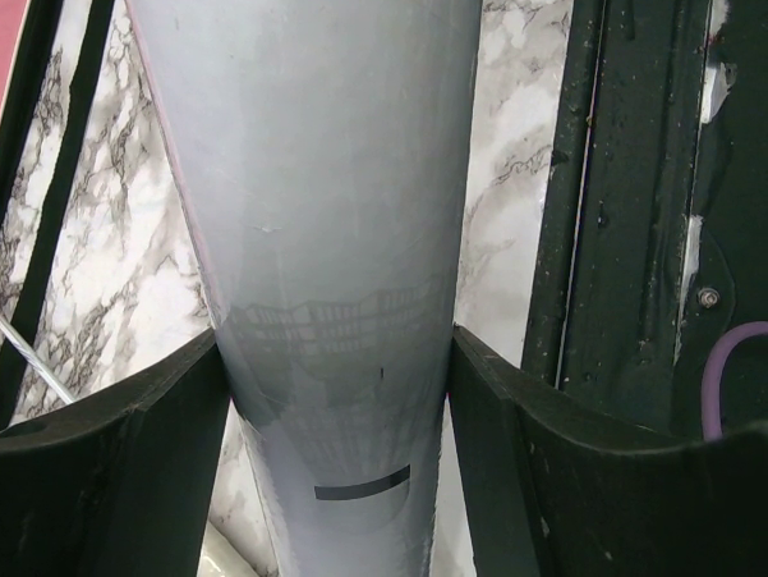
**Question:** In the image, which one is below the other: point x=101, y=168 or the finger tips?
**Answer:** the finger tips

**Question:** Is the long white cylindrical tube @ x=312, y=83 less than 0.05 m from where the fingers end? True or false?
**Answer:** false

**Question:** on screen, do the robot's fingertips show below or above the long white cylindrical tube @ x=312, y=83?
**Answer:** below

